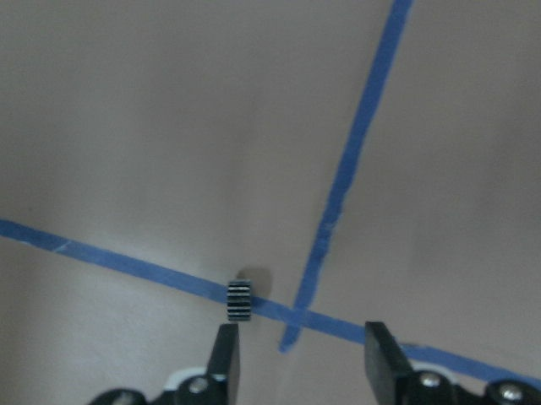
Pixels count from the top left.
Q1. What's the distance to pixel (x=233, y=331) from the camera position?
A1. 14.5 cm

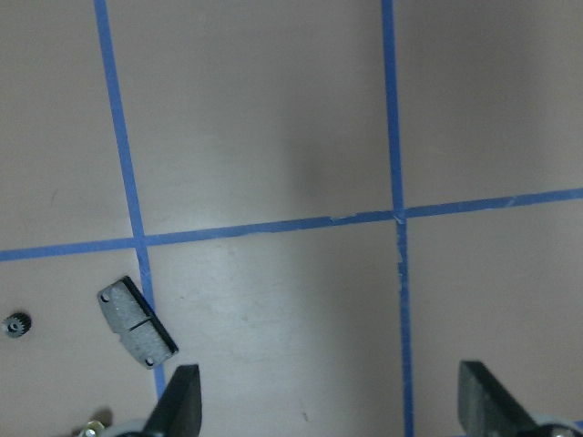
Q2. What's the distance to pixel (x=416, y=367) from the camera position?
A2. 43.6 cm

